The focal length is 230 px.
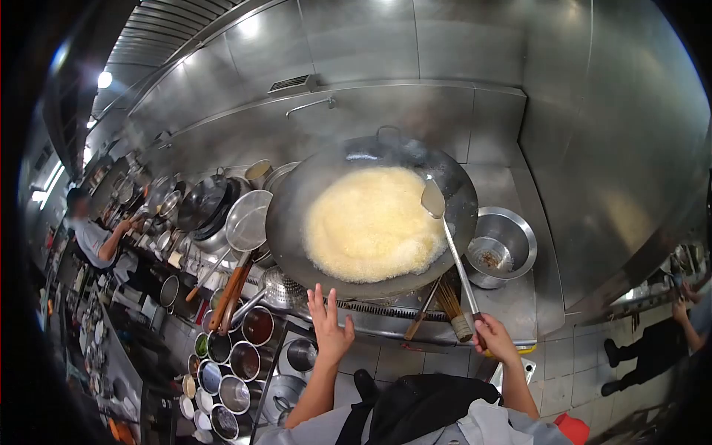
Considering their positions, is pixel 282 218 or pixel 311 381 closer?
pixel 311 381

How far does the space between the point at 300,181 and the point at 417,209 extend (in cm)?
42.7

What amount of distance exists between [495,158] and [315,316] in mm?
1146

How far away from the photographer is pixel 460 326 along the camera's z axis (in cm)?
64.2

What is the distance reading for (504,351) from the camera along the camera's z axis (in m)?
0.38

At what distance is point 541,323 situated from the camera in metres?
0.59

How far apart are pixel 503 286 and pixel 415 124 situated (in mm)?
712

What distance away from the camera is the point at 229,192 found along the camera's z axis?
1.15 metres

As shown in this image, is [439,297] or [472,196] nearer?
[472,196]

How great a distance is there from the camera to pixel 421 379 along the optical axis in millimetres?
289

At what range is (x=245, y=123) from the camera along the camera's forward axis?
52.19 inches

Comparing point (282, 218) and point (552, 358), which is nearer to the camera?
point (282, 218)

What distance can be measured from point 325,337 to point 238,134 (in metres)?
1.62

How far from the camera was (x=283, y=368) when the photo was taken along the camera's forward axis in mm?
1042

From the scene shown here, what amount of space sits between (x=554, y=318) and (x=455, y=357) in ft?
2.12

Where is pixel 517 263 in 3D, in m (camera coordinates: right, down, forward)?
(0.554, 0.176, 0.765)

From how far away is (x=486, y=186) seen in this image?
1084 millimetres

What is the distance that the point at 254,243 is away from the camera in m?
0.84

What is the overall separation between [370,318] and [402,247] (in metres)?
0.28

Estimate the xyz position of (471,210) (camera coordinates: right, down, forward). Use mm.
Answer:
(297, -25, 679)

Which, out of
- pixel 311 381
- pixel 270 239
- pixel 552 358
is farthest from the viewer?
pixel 552 358

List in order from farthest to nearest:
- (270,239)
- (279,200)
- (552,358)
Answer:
1. (552,358)
2. (279,200)
3. (270,239)

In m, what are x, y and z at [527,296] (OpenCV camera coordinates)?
(0.576, 0.296, 0.701)
